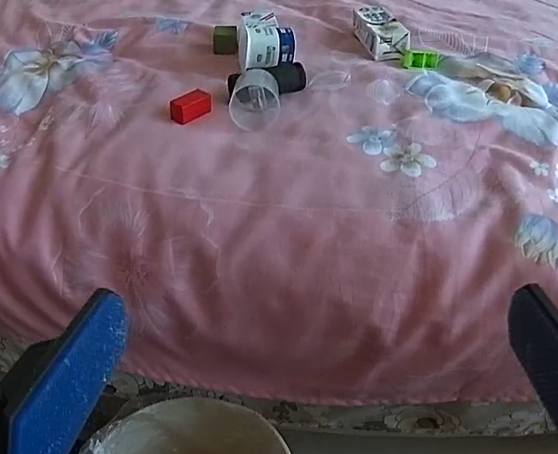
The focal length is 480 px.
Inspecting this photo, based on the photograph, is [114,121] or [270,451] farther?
[270,451]

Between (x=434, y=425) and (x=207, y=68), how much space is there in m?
0.50

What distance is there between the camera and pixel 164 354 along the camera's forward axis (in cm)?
41.5

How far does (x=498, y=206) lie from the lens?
373 millimetres

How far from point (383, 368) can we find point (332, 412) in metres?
0.12

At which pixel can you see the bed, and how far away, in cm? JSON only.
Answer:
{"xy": [400, 244], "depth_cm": 35.7}

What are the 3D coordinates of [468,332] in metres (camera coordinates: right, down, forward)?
(0.145, 0.086, 0.343)

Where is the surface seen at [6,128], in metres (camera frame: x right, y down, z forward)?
(-0.318, -0.103, 0.476)

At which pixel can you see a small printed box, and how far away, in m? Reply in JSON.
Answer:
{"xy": [380, 32], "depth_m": 0.558}

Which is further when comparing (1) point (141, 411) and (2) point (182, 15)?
(2) point (182, 15)

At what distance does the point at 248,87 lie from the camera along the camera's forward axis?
0.46 metres

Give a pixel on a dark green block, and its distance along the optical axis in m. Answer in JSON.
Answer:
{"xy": [225, 38], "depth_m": 0.583}

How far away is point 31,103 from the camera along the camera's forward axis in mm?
515

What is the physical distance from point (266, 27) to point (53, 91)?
278 millimetres

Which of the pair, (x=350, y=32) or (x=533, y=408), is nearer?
(x=533, y=408)

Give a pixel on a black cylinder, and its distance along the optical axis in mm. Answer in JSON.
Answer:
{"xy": [289, 78], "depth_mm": 500}

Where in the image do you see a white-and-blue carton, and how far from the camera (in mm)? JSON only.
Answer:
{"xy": [266, 43], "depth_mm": 522}

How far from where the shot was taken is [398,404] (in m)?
0.45

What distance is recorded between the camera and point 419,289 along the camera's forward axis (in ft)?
1.14

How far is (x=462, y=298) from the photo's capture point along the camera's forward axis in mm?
342

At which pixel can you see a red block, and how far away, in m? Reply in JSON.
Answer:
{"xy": [189, 106], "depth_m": 0.456}

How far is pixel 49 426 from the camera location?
81 mm
